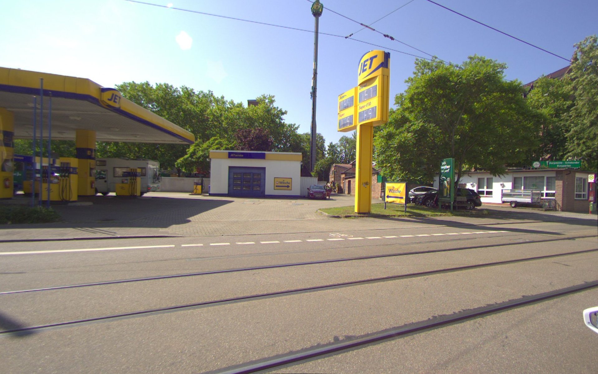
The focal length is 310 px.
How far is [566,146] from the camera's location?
50.4m

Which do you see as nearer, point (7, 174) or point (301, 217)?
point (301, 217)

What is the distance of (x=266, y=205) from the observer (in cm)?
1991

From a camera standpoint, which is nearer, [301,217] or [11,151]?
[301,217]

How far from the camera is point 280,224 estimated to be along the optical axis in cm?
1195

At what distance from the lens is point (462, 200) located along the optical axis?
2142 centimetres

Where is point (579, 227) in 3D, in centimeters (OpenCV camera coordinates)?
(1233, 163, 1360)

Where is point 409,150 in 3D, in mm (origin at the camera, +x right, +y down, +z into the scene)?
(7036, -2436, 19963)

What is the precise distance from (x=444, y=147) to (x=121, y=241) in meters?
20.1

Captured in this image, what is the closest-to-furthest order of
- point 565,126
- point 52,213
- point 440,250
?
point 440,250 → point 52,213 → point 565,126

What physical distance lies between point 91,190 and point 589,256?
2735 centimetres

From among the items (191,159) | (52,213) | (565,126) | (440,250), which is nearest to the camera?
(440,250)

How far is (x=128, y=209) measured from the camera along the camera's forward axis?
47.2ft

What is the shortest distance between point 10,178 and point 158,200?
7.19 meters

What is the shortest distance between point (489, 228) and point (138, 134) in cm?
2539

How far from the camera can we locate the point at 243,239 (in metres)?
8.52

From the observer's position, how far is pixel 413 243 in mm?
8672

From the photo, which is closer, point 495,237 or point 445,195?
point 495,237

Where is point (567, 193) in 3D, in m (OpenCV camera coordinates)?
(22.95, 0.36, 26.47)

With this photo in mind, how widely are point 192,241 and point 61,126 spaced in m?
21.4

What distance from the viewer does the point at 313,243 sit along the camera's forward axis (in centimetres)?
806

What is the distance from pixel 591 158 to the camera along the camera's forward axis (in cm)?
4241

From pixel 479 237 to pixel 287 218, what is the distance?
7490mm
